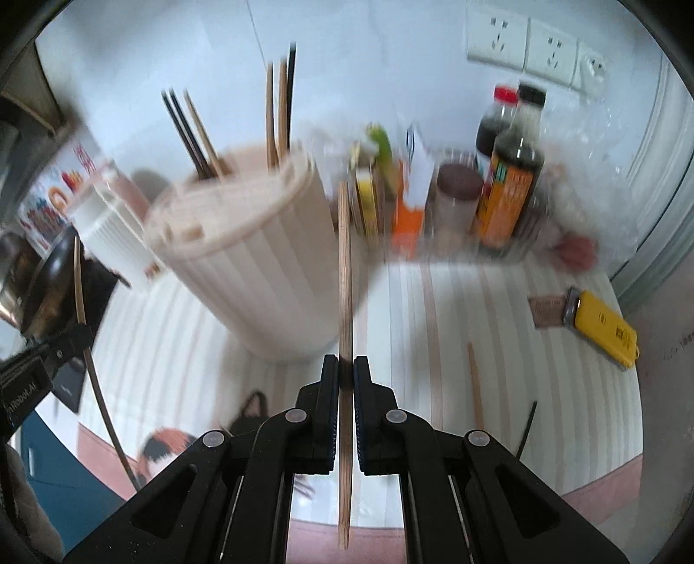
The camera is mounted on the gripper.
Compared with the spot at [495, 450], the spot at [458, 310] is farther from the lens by twenty-six centimetres.
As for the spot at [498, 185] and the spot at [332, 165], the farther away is the spot at [332, 165].
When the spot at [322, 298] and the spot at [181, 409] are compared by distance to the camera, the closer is the spot at [322, 298].
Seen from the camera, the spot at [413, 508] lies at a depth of four centimetres.
